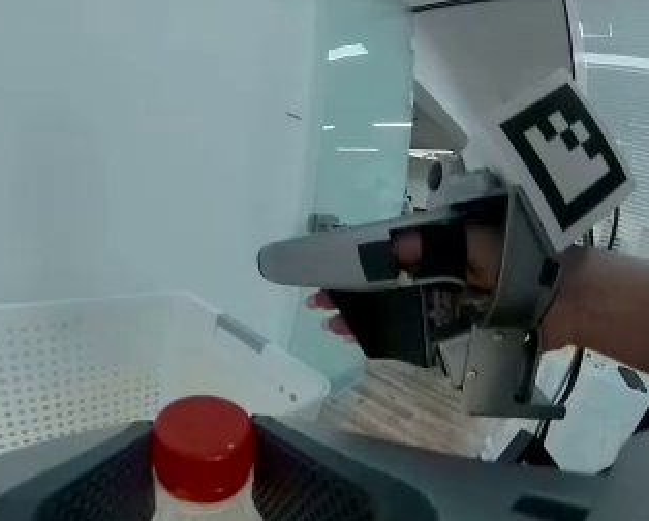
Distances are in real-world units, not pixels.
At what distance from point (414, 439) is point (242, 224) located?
1555mm

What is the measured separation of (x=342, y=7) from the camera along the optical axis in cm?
127.1

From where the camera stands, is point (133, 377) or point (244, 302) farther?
point (244, 302)

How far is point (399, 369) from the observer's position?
2.508 meters

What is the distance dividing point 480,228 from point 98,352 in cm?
39.9

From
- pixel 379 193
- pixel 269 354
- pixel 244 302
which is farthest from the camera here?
pixel 379 193

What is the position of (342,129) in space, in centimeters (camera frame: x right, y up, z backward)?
(10.1, 58.7, -141.1)

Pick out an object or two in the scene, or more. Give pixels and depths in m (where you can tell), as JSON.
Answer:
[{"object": "red cap", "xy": [205, 447]}, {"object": "white basket", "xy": [19, 377], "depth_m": 0.227}]

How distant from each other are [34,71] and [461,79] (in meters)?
4.057

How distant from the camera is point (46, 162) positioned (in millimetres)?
518

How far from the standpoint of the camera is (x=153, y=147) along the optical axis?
0.753m

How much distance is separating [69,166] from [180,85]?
0.411 m

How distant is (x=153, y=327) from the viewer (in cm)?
36.5

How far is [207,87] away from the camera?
854 millimetres

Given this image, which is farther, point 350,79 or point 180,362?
point 350,79

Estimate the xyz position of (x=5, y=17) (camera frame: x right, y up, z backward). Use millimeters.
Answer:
(-645, 585, -346)

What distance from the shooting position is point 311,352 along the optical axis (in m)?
1.578

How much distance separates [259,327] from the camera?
50.87 inches
